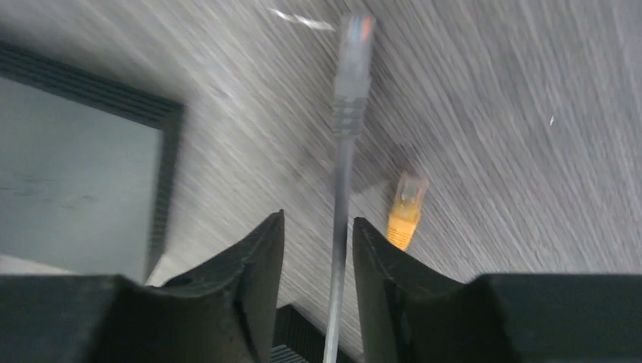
What is the depth value of point (x=550, y=283)?
~3.3 cm
What is the depth value of point (x=136, y=81)?
~14.1 cm
What is the depth value of point (x=518, y=228)?
~17.8 cm
What is the depth value of point (x=491, y=16)?
~12.3 cm
What is the depth value of point (x=179, y=271)?
~20.7 cm
What is the depth value of point (x=409, y=44)?
~13.0 cm
Given 7 cm, is point (x=497, y=14) nearer the camera than that? Reply YES or NO.
NO
